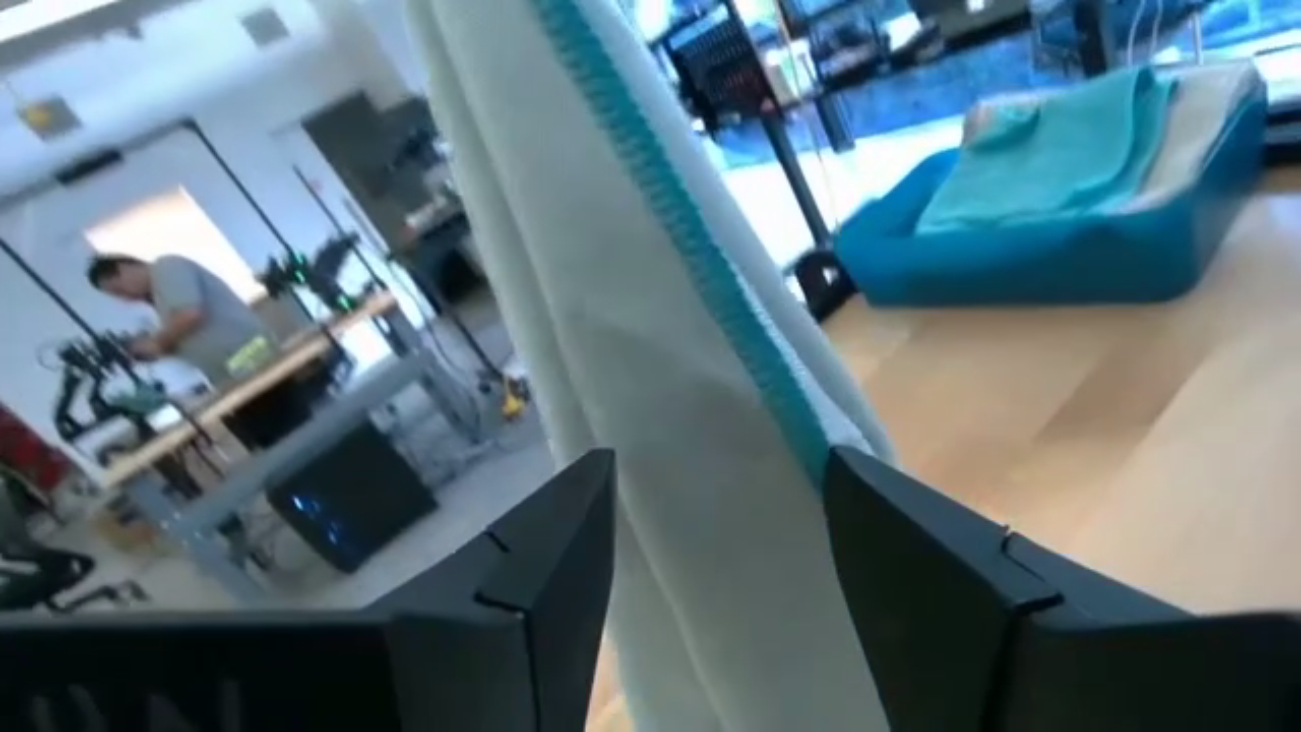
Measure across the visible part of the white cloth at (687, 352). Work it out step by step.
True span ≈ 5.3 cm
Endpoints: (538, 401), (808, 313)
Span in pixels = √((808 - 538)² + (401 - 313)²) = 284 px
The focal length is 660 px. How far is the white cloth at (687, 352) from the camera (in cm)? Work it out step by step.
Distance = focal length · true span / span in pixels = 660 · 5.3 / 284 = 12.3 cm
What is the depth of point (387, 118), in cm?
306.2
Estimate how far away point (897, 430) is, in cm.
42.8
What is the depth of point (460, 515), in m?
2.647
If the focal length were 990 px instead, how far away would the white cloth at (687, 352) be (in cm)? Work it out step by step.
Distance = focal length · true span / span in pixels = 990 · 5.3 / 284 = 18.5 cm
